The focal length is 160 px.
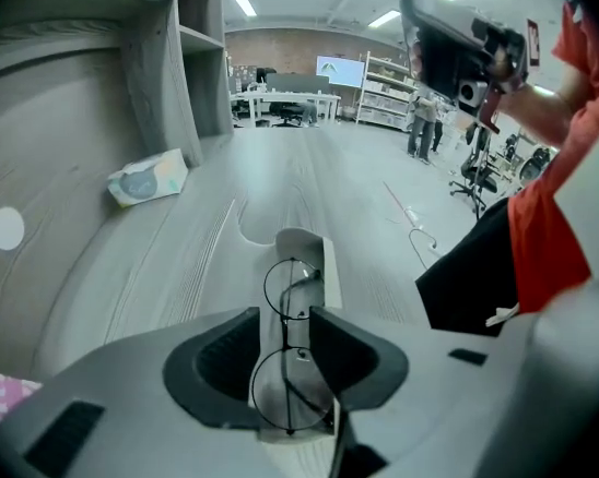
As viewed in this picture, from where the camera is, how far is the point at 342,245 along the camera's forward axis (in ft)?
0.61

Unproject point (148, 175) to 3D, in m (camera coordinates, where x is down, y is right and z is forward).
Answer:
(-0.096, -0.233, 0.182)

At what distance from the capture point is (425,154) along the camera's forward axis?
214.7 centimetres

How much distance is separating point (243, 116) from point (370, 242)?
3.73 metres

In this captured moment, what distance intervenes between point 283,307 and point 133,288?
15.9 cm

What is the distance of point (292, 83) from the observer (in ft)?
4.88

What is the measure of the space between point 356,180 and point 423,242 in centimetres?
117.0

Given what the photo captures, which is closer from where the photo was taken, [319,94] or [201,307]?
[201,307]

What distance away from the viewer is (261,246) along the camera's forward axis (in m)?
0.18

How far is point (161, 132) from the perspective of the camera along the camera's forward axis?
0.22 metres

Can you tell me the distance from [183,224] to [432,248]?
145.1 centimetres

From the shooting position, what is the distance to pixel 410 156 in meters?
2.28

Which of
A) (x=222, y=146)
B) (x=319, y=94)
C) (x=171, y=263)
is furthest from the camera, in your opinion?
(x=319, y=94)

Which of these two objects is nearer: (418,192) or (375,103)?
(418,192)

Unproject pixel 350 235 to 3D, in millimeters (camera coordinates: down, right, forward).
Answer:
(-4, 62, 199)

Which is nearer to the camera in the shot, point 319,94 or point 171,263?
point 171,263

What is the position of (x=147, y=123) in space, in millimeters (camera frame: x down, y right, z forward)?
(-222, -294, 196)

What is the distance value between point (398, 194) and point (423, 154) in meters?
1.53

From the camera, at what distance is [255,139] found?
1.342 ft

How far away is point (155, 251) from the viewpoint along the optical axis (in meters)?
0.15

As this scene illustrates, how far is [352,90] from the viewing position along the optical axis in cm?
274.5

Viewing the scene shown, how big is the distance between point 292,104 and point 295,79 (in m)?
0.75

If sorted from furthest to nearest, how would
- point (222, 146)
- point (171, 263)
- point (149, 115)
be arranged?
point (222, 146)
point (149, 115)
point (171, 263)
